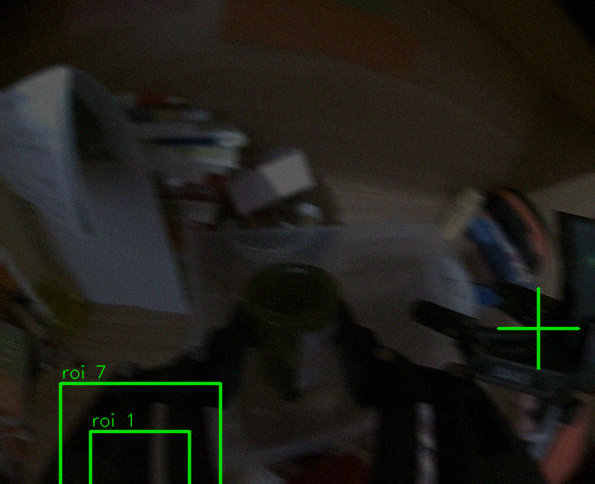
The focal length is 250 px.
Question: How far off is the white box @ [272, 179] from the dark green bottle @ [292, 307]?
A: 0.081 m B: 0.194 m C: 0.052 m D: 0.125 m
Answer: D

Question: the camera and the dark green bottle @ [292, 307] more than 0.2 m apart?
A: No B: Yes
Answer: A

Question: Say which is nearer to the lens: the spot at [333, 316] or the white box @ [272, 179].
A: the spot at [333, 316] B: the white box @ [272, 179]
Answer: A

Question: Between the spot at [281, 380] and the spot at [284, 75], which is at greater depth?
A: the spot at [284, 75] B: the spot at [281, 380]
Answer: A

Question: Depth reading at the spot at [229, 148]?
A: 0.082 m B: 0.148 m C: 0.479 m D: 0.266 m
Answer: B

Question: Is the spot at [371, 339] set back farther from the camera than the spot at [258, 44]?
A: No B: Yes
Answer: A

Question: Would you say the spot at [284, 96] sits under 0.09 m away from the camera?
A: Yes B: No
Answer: B

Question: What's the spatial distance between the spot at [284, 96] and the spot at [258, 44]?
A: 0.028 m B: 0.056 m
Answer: B

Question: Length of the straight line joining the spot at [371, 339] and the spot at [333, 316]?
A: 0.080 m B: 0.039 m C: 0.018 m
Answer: C

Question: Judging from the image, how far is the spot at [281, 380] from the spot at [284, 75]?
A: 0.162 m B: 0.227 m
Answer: B

